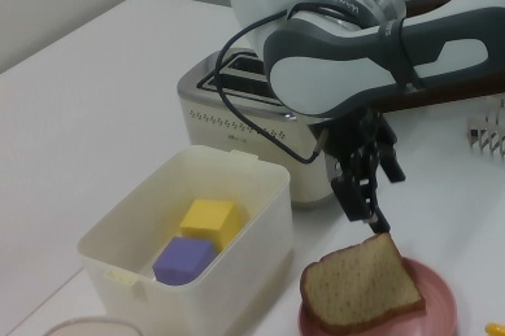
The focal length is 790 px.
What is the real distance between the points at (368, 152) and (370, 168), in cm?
2.3
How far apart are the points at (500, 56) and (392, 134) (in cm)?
37.1
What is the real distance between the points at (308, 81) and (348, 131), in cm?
18.7
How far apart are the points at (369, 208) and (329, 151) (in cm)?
8.0
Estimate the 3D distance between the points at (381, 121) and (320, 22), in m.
0.29
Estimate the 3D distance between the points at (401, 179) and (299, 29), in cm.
35.8
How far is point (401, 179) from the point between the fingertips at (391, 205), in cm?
4.4
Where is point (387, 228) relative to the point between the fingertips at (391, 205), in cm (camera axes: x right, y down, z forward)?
-0.6, 2.1, -4.6
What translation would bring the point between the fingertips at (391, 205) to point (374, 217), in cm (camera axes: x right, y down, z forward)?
-2.2, 0.5, -6.1
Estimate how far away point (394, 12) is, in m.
0.78
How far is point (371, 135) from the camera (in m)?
0.90
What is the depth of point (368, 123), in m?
0.89
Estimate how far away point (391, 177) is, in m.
1.01
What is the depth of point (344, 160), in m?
0.90
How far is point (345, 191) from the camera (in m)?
0.89
